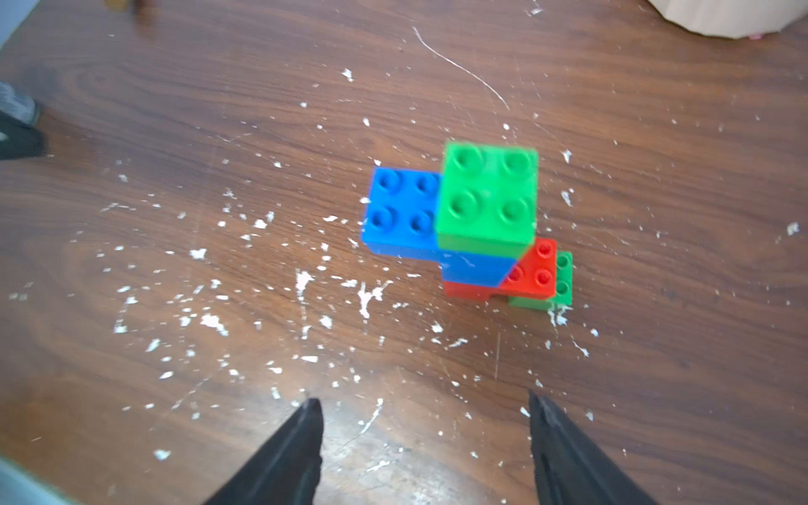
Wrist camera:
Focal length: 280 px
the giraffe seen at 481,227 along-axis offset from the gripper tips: 0.026 m
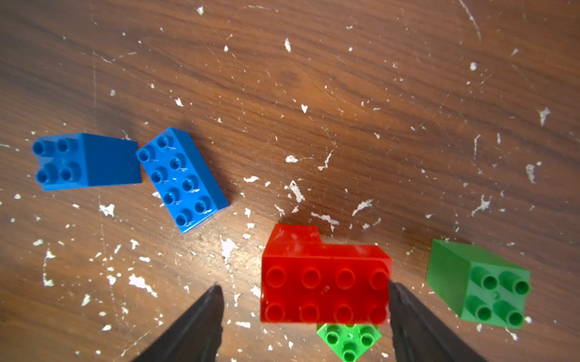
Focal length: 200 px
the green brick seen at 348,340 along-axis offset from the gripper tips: 0.016 m
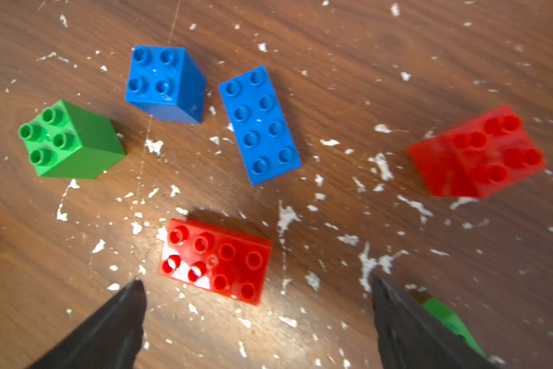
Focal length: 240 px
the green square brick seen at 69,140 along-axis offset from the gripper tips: 0.063 m
